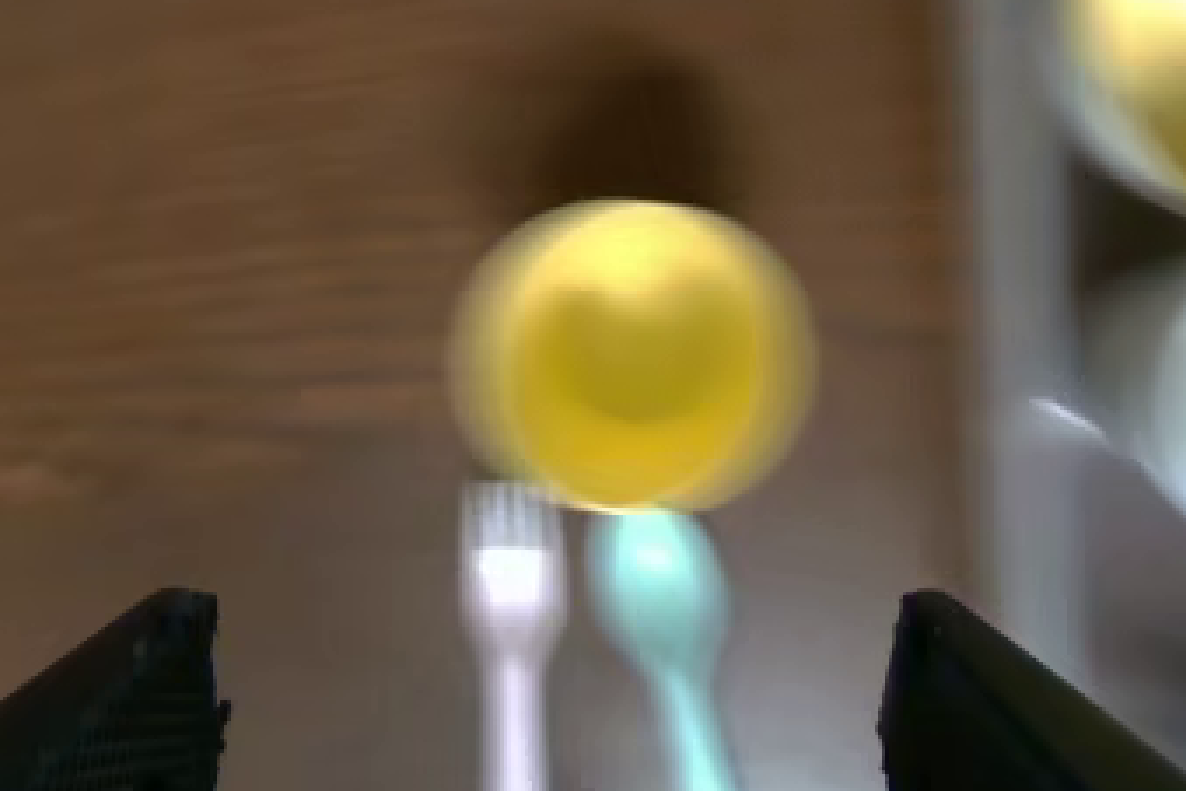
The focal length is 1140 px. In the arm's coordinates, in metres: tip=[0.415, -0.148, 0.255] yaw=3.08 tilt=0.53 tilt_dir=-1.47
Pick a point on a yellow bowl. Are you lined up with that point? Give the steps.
Yellow bowl: at (631, 365)
Where the gripper would land: (599, 436)
Offset right in the picture ≈ 0.008 m
Offset up in the picture ≈ 0.018 m
Picture right, in the arm's axes = (cos(yaw), sin(yaw)) = (cos(3.08), sin(3.08)) = (-0.998, 0.062)
Picture up, in the arm's axes = (-sin(yaw), cos(yaw)) = (-0.062, -0.998)
Move = offset right × picture right + offset up × picture up = 0.008 × (-0.998, 0.062) + 0.018 × (-0.062, -0.998) = (-0.009, -0.017) m
Target = tip + move = (0.415, -0.148) + (-0.009, -0.017) = (0.406, -0.165) m
Length of the move = √((-0.009)² + (-0.017)²) = 0.019 m
Lined up (within 0.02 m)? 0.019 < 0.02, so yes
